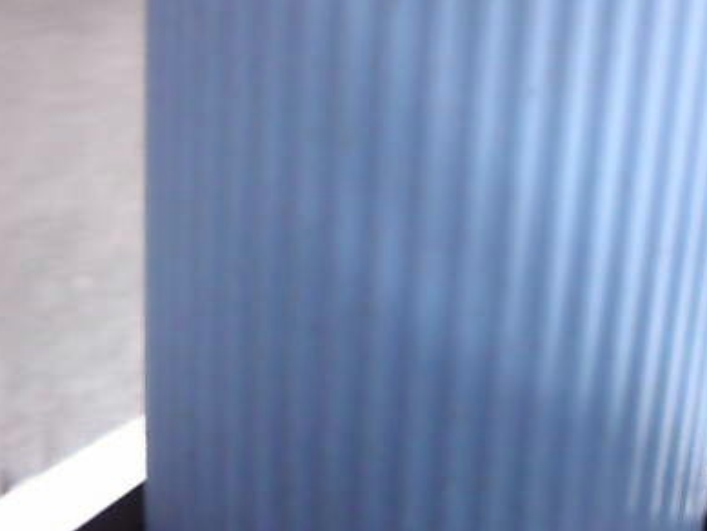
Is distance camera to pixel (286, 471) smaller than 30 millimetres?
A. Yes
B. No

B.

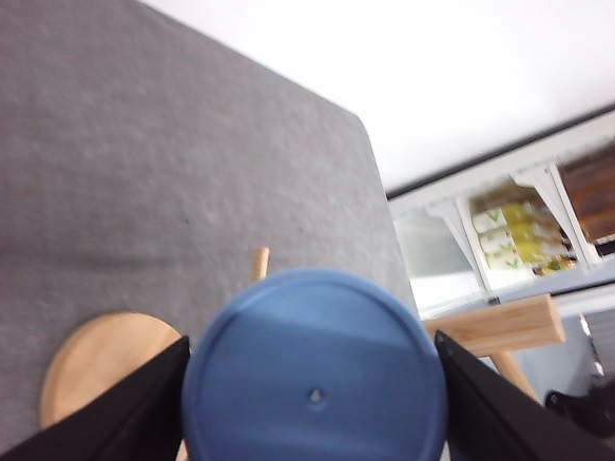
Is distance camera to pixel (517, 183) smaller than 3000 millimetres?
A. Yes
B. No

A.

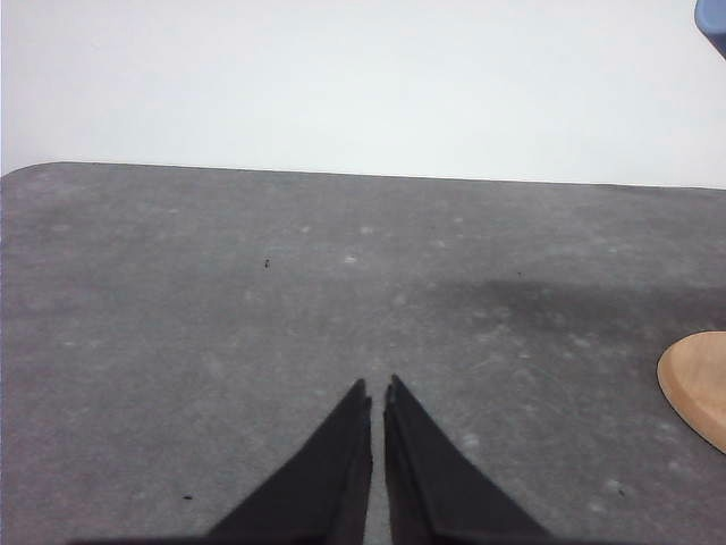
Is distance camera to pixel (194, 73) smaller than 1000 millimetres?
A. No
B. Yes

B.

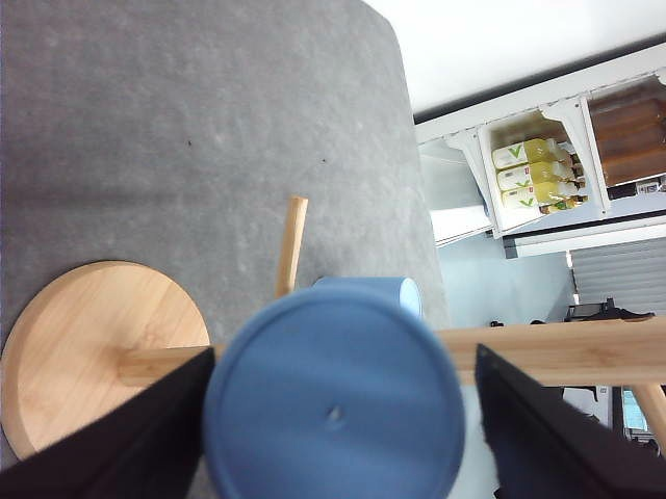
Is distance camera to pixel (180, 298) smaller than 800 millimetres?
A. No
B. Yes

B.

